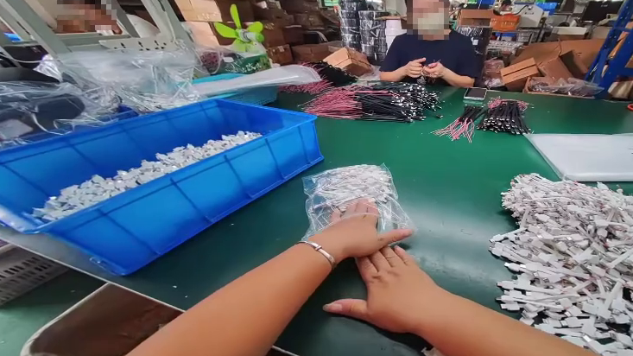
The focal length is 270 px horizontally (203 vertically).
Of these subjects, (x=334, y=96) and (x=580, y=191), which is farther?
(x=334, y=96)

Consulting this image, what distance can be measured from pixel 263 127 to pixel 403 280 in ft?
1.786

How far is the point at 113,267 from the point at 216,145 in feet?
1.074

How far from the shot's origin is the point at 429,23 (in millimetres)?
926

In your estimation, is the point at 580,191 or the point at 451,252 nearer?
the point at 580,191

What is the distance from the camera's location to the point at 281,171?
0.568m

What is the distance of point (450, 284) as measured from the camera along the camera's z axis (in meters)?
0.629

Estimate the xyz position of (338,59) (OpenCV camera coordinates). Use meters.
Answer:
(0.214, -1.501, 2.617)

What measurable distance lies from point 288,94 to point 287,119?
0.609m

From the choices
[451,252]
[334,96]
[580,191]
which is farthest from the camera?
[334,96]

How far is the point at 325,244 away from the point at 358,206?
0.138 meters

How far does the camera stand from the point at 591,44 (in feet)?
8.995

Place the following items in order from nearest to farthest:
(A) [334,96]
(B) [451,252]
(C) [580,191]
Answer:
(C) [580,191] < (B) [451,252] < (A) [334,96]

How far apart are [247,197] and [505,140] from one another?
0.636 metres

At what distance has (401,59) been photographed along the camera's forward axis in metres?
1.134

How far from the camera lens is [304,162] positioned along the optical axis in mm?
603

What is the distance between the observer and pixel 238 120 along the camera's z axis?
2.378ft

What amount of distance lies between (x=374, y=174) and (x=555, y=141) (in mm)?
489

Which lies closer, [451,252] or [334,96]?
[451,252]

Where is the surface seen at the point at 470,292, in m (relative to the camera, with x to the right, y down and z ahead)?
(0.383, 0.393, 0.607)

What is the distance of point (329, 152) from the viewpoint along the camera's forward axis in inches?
27.94

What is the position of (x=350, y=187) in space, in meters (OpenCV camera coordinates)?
(0.062, 0.023, 0.490)

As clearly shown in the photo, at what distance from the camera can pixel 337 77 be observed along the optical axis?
1195 mm
